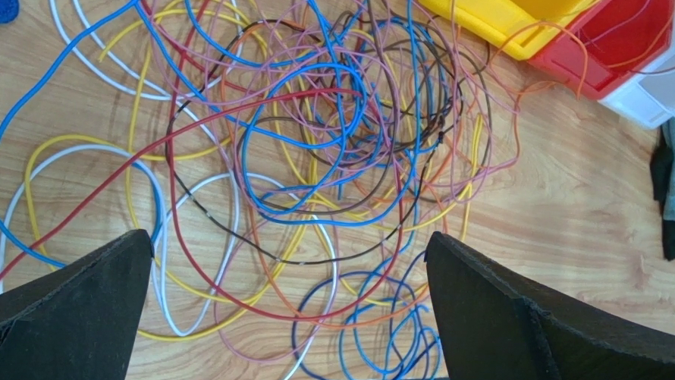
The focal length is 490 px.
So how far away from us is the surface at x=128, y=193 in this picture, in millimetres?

220 mm

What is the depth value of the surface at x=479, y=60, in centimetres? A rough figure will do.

39 cm

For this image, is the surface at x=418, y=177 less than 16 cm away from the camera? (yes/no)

no

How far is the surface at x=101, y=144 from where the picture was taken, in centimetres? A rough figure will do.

21 cm

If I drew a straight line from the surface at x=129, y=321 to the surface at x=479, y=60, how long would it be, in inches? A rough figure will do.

13 in

